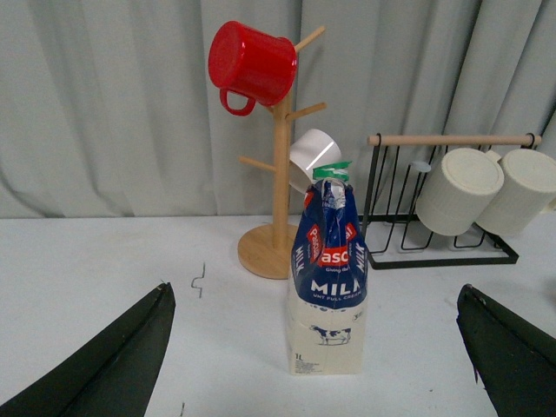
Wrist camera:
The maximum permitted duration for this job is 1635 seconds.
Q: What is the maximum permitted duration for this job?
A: The maximum permitted duration is 1635 seconds.
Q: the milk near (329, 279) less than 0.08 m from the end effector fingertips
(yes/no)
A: No
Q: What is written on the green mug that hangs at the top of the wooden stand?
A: The mug at the top of the wooden stand is red, not green, and no writing is visible on it.
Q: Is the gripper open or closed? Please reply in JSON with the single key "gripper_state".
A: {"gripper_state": "open"}
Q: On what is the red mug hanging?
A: On the wooden mug stand
